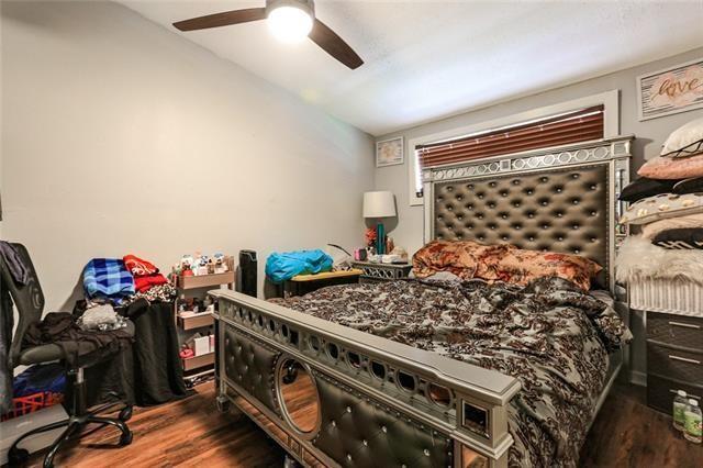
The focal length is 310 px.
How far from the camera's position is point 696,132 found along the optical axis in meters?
1.67

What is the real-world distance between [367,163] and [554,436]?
10.8 ft

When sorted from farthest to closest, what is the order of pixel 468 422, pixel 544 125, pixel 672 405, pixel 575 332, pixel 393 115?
pixel 393 115, pixel 544 125, pixel 672 405, pixel 575 332, pixel 468 422

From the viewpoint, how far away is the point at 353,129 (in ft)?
11.9

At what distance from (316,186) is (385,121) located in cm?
104

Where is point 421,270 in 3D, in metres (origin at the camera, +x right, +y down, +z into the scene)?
(0.60, 0.32, 2.69)

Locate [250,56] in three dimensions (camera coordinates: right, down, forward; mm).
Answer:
(-817, -1441, 2547)

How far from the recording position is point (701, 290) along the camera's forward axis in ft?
5.34

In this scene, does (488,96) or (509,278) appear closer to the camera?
(509,278)

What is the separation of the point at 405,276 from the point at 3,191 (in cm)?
277

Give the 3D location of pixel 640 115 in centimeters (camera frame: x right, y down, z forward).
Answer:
(200, -82, 217)

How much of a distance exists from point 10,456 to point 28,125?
174 centimetres

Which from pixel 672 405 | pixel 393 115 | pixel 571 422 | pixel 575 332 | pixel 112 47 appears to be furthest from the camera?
pixel 393 115

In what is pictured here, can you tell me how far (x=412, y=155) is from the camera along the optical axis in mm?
3496

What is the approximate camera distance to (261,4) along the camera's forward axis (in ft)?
6.43

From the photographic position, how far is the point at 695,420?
1.54 metres

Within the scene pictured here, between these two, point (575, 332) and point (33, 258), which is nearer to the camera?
point (575, 332)

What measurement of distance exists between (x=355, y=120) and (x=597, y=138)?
2194 millimetres

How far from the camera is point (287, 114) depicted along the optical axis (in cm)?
305

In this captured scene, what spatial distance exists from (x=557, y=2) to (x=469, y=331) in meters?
1.84

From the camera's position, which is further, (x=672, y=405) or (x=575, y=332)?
(x=672, y=405)

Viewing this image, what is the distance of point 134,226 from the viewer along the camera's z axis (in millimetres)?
2219

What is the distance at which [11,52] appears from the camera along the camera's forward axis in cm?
180
